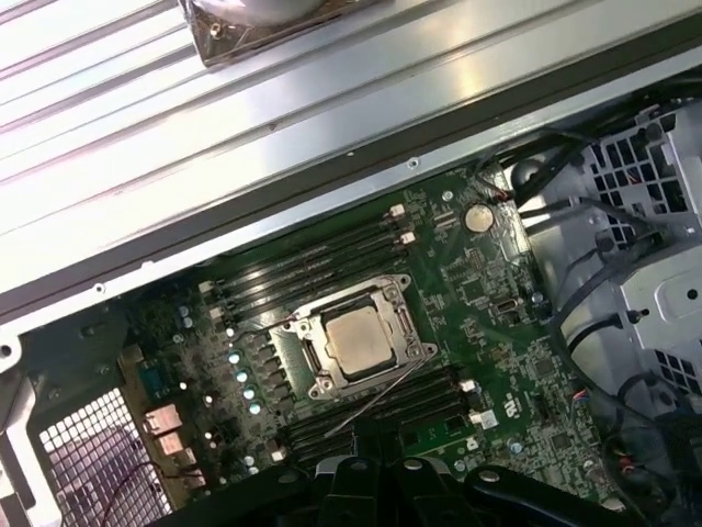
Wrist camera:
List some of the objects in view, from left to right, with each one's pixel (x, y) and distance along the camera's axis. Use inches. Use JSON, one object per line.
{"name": "metal computer case", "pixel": [347, 177], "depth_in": 6.8}
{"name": "silver CPU processor", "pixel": [354, 339], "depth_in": 12.5}
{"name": "green motherboard", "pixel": [421, 307], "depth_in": 12.8}
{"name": "black cable", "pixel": [502, 194], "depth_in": 12.1}
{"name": "black cable", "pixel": [539, 145], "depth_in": 12.9}
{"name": "black cable", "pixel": [604, 245], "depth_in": 13.0}
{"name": "black cable", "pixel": [608, 440], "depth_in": 12.7}
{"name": "black cable", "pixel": [611, 121], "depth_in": 11.4}
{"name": "black cable", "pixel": [613, 321], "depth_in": 12.9}
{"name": "black cable", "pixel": [613, 478], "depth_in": 12.7}
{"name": "black cable", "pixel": [622, 261], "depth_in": 9.8}
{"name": "black cable", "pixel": [629, 384], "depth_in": 12.2}
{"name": "black cable", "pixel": [641, 225], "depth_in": 11.0}

